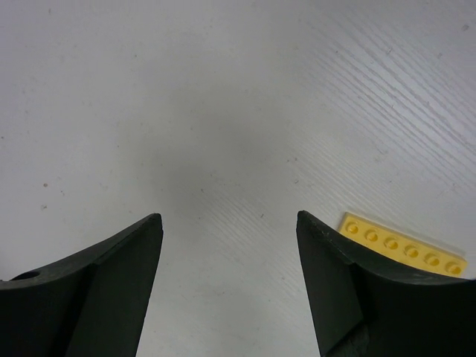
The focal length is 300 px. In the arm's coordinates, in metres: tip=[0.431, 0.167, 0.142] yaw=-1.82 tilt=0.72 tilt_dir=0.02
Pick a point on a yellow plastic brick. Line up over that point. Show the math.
Yellow plastic brick: at (402, 248)
Where the gripper would land: (263, 179)
Gap right in the image ~ 0.112 m
Gap up in the image ~ -0.051 m
Image right, in the arm's axes = (cos(yaw), sin(yaw)) = (cos(-1.82), sin(-1.82)) = (-0.247, -0.969)
Image up, in the arm's axes = (-sin(yaw), cos(yaw)) = (0.969, -0.247)
Move = gap right * image right + gap up * image up = 0.112 * (-0.247, -0.969) + (-0.051) * (0.969, -0.247) = (-0.077, -0.096) m
New position = tip + move = (0.431, 0.167) + (-0.077, -0.096) = (0.354, 0.071) m
Distance to move = sqrt((-0.077)**2 + (-0.096)**2) = 0.123 m
Lined up before moving (within 0.02 m)? 0.123 >= 0.02, so no
